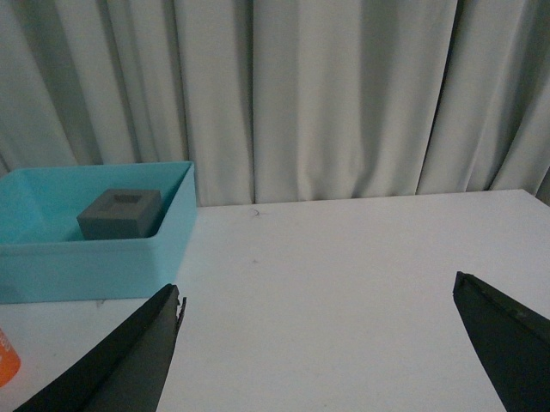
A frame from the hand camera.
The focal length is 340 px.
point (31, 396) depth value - 35.0 centimeters.
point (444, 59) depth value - 52.6 centimeters.
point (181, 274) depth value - 50.7 centimeters.
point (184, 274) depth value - 50.7 centimeters.
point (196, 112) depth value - 55.7 centimeters.
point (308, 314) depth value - 43.3 centimeters.
